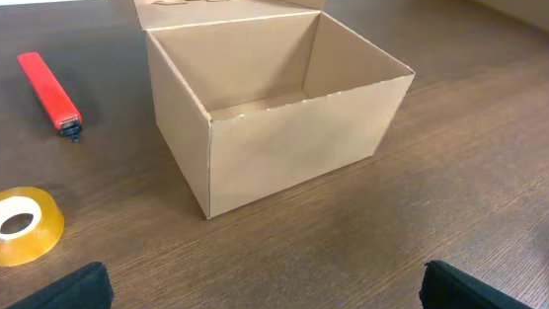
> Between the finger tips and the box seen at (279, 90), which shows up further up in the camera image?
the box seen at (279, 90)
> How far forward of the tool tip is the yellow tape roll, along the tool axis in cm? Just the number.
9.1
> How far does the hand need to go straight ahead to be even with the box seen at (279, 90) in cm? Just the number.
32.0
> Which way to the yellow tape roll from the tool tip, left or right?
left
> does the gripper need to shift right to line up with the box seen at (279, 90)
yes
